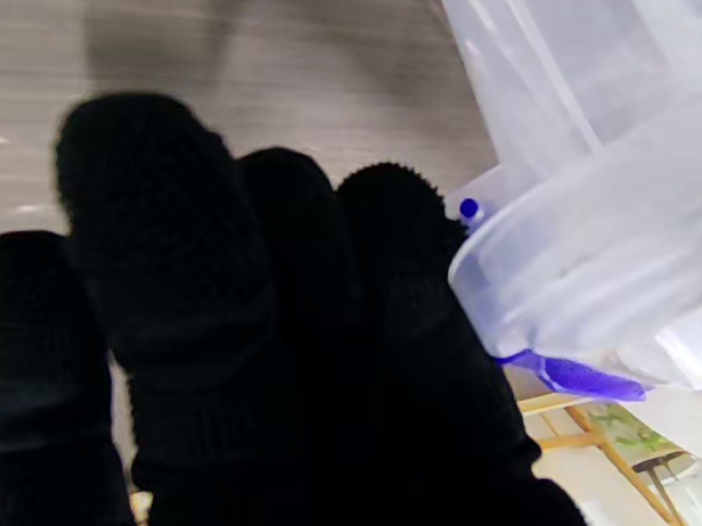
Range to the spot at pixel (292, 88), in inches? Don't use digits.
Five inches.

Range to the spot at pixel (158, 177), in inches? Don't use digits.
Three inches.

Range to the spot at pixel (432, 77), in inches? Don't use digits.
Six inches.

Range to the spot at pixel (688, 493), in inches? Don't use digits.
Twenty-seven inches.

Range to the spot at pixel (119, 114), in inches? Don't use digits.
Three inches.

